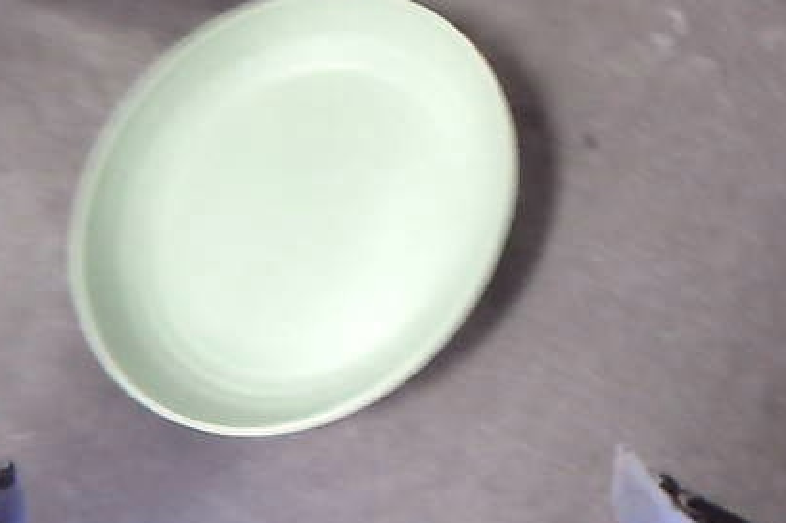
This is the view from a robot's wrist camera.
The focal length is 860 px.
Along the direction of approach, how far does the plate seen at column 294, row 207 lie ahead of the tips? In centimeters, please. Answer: 25.6
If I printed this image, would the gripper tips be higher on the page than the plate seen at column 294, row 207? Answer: no
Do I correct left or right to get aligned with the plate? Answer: left
